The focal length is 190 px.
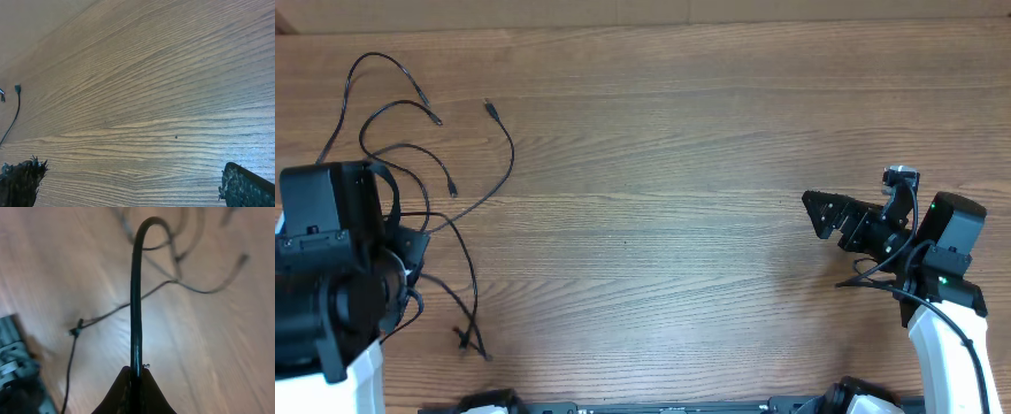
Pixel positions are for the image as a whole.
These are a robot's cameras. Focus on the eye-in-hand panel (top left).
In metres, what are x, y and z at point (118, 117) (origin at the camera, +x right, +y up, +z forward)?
(-0.032, -0.023, 0.308)

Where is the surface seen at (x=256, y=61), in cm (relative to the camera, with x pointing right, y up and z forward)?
(13.8, 4.9, 21.7)

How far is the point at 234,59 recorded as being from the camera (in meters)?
0.233

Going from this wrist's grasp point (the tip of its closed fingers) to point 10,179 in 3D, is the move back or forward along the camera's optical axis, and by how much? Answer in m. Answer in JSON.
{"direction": "back", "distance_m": 0.024}

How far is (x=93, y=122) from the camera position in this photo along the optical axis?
1.109ft

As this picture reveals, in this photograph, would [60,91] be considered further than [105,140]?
Yes

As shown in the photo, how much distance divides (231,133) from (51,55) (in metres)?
0.534

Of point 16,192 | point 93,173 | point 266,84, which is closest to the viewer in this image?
point 16,192

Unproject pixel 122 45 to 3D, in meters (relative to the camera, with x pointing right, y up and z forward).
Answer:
(-0.030, 0.117, 0.372)

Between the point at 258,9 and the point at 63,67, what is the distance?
0.428m

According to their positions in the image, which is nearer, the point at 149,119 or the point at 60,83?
the point at 149,119

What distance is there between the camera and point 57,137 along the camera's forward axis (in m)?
0.385

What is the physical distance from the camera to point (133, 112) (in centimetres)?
29.4

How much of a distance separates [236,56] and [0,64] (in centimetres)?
97.3

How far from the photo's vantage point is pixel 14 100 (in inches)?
23.60

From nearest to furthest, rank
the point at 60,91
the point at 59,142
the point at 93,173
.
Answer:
the point at 93,173
the point at 59,142
the point at 60,91

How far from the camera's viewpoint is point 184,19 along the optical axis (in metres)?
0.303

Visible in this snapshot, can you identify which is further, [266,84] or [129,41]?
[129,41]

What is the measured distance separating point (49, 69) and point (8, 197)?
52.6cm

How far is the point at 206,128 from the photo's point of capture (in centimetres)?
22.2

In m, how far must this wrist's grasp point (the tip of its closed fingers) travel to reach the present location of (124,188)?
0.181

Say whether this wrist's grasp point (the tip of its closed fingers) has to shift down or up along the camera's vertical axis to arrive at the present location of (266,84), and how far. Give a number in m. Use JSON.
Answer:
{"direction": "up", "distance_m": 0.055}

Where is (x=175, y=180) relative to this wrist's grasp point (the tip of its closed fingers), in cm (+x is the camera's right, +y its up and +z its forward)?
(4.7, -5.7, 12.5)

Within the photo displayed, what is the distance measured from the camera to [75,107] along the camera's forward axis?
0.388 m

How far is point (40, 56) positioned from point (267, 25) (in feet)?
2.021

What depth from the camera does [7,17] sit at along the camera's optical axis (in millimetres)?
584

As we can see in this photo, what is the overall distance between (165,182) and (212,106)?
10.7 cm
